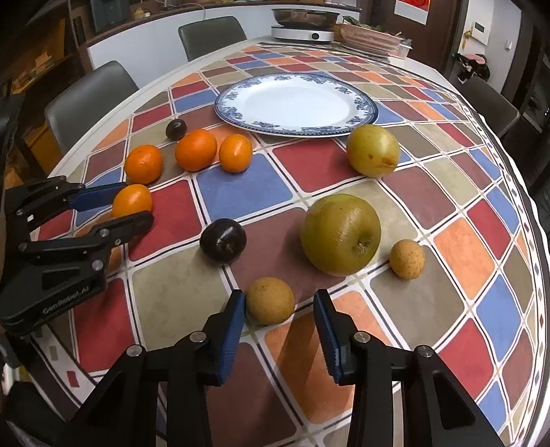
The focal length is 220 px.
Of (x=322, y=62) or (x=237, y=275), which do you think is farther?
(x=322, y=62)

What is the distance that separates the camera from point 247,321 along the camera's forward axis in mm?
123

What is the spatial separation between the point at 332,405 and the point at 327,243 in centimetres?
9.5

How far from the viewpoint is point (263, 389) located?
0.323 feet

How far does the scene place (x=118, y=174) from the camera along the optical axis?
20.5cm

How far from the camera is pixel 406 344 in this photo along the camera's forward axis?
108 millimetres

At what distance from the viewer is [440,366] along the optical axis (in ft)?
0.159

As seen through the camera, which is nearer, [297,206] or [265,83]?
[297,206]

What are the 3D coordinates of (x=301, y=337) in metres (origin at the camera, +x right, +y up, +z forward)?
(0.015, -0.066, 0.116)

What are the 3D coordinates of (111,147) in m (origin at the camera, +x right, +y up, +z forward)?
(-0.238, 0.115, 0.243)

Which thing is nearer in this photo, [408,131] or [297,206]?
[297,206]

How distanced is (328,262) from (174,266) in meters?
0.105

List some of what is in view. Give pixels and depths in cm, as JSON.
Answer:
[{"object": "small brown fruit", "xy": [270, 300], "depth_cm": 10.9}, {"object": "dark plum", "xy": [223, 241], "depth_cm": 12.9}]

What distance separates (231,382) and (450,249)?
0.196m

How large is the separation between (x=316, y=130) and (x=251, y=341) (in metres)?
0.199

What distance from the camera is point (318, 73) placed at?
1.185 ft

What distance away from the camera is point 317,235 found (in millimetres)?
114

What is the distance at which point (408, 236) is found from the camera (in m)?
0.153
